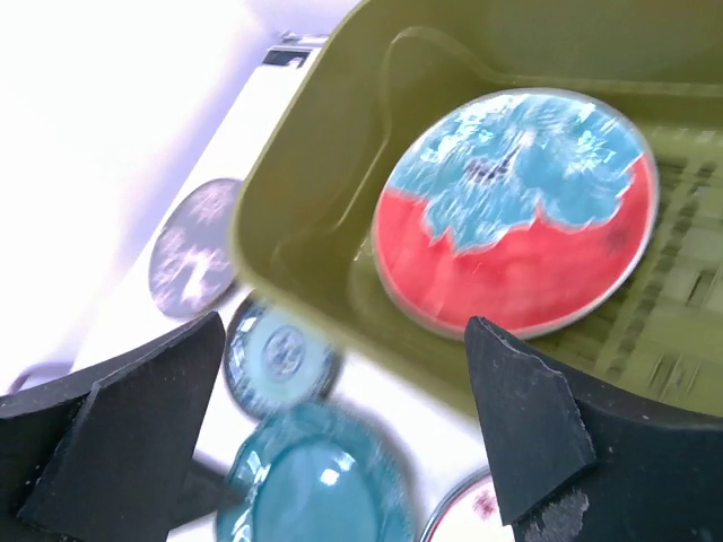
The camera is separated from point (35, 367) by 27.7 inches.
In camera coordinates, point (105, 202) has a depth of 27.0 inches.
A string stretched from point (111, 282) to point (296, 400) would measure 18.7 inches.
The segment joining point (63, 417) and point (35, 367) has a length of 31.5 inches.
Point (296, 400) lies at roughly 17.4 inches from the camera.
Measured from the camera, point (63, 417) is 2.8 inches away.
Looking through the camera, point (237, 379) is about 19.3 inches away.
